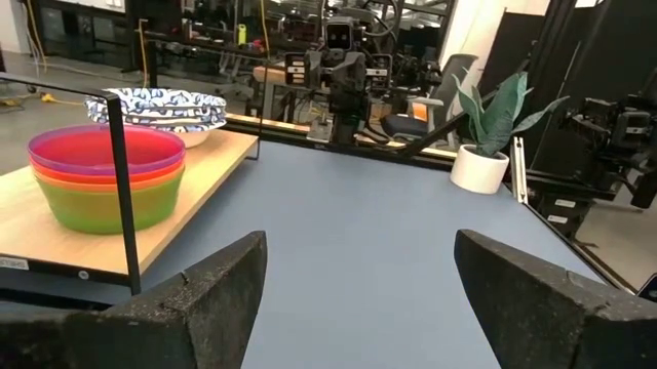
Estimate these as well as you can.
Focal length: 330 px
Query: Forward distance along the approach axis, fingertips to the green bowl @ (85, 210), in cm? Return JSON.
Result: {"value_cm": 16.1}
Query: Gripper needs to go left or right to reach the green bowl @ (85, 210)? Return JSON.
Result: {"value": "left"}
